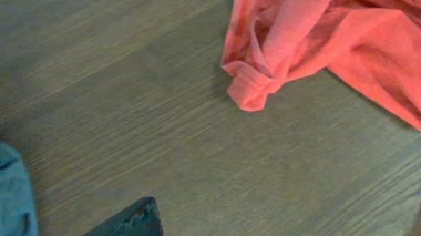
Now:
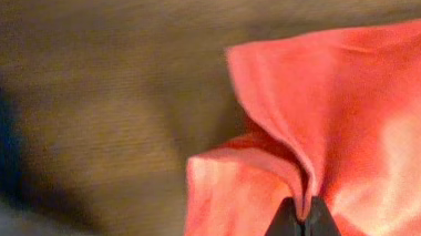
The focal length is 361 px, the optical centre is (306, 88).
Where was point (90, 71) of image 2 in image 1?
out of view
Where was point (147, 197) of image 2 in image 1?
[32, 122]
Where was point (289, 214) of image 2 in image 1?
on the gripper
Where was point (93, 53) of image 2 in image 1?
out of view
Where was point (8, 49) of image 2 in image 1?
out of view
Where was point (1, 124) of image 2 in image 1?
out of view
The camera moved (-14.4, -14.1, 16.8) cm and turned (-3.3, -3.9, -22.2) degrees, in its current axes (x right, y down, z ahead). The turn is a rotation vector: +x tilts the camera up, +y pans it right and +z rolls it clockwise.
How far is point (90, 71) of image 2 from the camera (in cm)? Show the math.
In image 1: out of view, so can't triangulate
Depth by eye ≈ 19.2 cm
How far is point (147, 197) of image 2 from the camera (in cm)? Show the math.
In image 1: (32, 122)
Lens distortion: too large to triangulate
Depth by eye ≈ 18.7 cm
